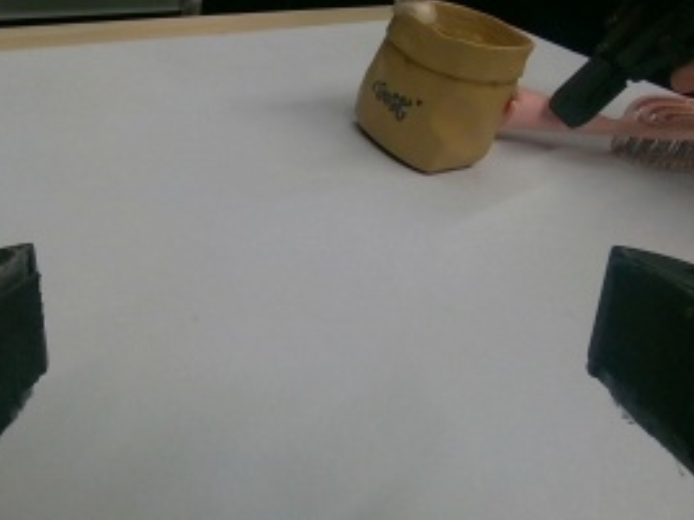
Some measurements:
### 20 cm wide hole, the small tan pouch at 446,65 pass or not
Yep

### How far away does the small tan pouch at 446,65 sit from the point where this was shot, in centimetres?
About 28.9 cm

